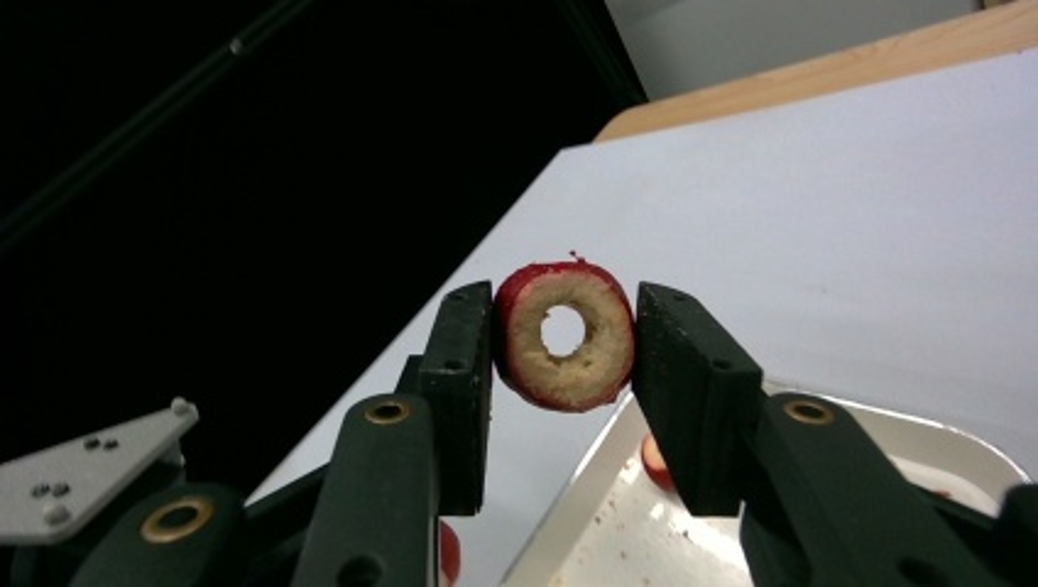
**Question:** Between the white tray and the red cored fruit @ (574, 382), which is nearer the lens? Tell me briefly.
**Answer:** the red cored fruit

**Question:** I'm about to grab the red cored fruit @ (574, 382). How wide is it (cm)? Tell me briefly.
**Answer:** About 2.2 cm across.

